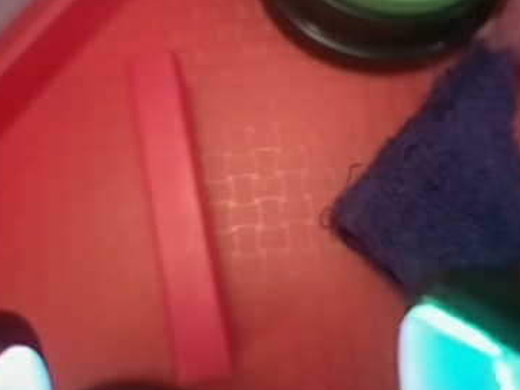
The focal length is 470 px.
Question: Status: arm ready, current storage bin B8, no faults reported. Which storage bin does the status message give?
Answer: The status message gives storage bin B8.

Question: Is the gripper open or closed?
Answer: The gripper is open.

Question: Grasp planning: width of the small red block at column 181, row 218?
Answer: Maybe 0.014 m.

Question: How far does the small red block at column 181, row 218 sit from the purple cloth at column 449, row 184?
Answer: About 0.080 m.

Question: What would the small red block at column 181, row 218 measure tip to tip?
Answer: Roughly 0.091 m.

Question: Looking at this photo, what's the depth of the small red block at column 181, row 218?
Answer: I'd estimate 0.130 m.

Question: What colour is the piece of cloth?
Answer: Dark blue or purple

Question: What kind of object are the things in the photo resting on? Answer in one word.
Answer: Tray

